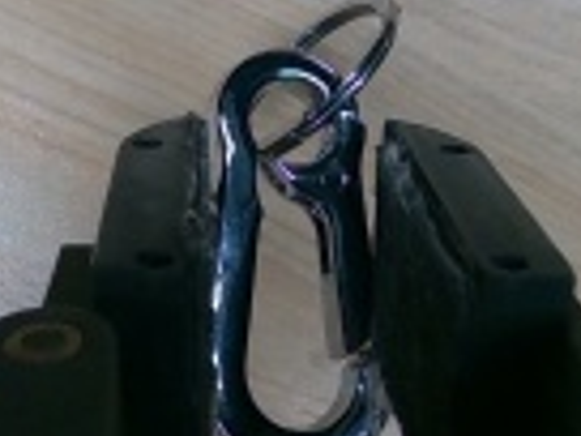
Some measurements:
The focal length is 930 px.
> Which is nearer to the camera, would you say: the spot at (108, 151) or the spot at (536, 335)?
The spot at (536, 335).
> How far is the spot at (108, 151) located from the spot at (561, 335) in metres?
0.08 m.
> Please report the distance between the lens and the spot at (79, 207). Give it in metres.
0.14 m.
